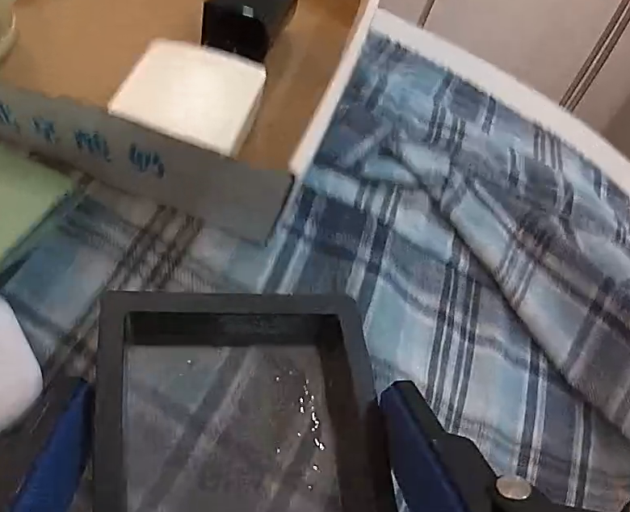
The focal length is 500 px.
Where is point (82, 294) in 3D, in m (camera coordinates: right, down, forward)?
(-0.067, 0.011, 0.133)

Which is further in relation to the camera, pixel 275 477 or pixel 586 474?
pixel 586 474

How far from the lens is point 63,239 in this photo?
0.141 meters

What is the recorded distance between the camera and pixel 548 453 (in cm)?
14.7

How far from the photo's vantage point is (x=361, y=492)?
107 millimetres

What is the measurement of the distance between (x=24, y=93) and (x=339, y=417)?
0.127 meters

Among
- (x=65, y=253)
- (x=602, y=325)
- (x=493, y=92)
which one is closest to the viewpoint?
(x=65, y=253)

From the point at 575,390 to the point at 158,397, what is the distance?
5.73 inches

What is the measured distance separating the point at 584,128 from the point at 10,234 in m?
0.311

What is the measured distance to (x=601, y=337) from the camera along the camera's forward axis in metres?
0.160

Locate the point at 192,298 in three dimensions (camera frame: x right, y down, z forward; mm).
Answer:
(-30, 11, 121)

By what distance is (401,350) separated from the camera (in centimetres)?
15.2

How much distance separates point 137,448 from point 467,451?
0.253ft

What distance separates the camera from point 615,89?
1.258m

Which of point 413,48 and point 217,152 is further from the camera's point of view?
point 413,48

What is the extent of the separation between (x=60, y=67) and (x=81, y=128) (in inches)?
2.71

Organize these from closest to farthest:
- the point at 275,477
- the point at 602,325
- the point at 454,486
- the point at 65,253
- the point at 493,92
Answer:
the point at 454,486 → the point at 275,477 → the point at 65,253 → the point at 602,325 → the point at 493,92

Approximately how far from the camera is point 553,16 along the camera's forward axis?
1221mm

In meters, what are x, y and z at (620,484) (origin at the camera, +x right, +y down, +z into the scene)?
(0.118, 0.082, 0.145)

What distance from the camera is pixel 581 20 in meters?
1.180

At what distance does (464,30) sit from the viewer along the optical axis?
1404 mm

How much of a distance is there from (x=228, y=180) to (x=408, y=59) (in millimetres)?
159

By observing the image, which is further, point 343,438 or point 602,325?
point 602,325
